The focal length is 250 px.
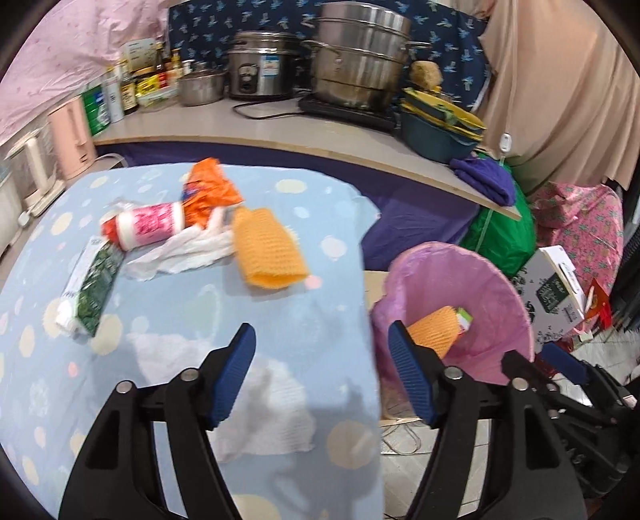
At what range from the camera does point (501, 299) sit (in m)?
0.32

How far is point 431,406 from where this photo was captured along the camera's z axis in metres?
0.06

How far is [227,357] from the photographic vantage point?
0.270 ft

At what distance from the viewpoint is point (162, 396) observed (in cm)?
6.3

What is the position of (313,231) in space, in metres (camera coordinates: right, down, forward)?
(-0.011, -0.039, 0.344)

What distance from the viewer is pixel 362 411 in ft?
0.67

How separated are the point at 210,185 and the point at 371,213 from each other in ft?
1.13

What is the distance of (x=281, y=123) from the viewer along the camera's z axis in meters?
0.54

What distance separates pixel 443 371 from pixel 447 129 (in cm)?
55.1

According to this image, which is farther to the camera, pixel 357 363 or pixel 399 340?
pixel 357 363

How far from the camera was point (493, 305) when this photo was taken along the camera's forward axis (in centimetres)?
33.0

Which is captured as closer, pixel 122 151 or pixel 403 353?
pixel 403 353

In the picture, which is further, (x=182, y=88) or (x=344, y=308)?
(x=182, y=88)

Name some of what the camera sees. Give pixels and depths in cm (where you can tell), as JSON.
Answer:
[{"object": "green packet", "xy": [93, 288]}, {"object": "orange foam net", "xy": [268, 251]}, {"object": "pink bottle", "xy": [146, 225], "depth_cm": 23.4}, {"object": "orange wrapper", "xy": [208, 192], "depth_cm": 28.3}, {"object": "blue dotted tablecloth", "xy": [168, 343], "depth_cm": 20.7}]

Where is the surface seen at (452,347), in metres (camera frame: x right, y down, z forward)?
(0.251, 0.168, 0.398)

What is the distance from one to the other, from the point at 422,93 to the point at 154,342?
31.26 inches

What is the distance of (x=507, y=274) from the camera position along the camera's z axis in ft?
2.09

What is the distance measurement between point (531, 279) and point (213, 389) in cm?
85.7
